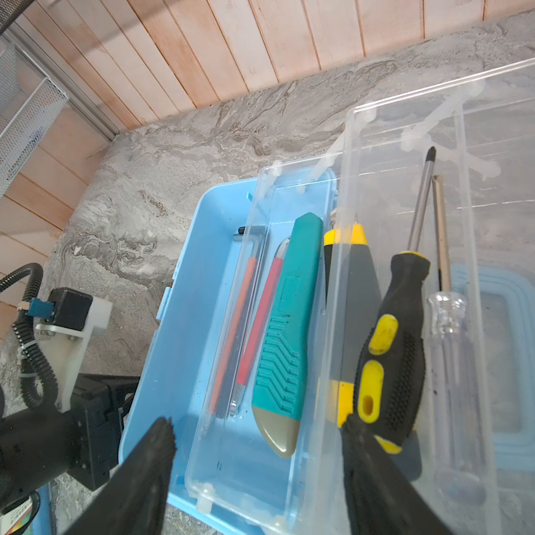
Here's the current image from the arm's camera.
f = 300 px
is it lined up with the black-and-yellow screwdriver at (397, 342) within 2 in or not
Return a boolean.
False
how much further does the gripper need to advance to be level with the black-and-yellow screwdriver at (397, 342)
About 3.7 cm
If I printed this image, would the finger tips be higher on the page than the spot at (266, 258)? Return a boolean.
False
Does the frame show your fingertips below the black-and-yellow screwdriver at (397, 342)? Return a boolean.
True
